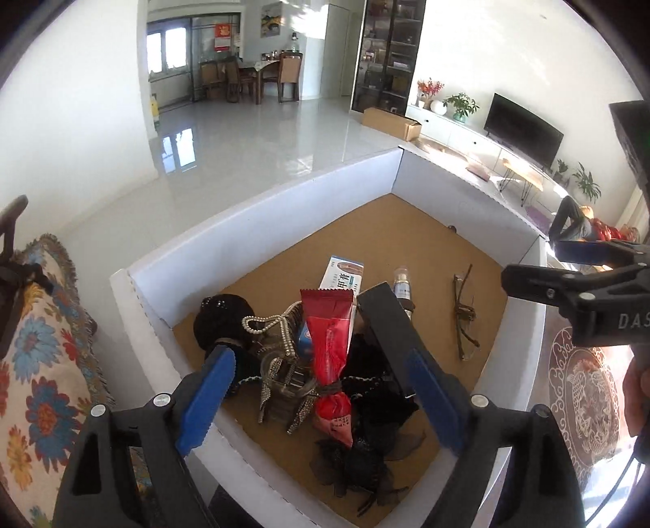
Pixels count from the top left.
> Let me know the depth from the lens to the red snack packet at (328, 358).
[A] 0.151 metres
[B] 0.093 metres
[A]
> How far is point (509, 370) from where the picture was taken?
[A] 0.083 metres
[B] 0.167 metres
[B]
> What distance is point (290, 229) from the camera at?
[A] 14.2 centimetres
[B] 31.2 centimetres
[B]
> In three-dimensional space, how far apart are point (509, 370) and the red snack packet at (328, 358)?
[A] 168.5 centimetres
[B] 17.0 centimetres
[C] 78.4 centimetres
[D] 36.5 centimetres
[B]
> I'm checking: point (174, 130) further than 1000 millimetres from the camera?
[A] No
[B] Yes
[B]
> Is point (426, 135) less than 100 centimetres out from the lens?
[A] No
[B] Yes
[A]
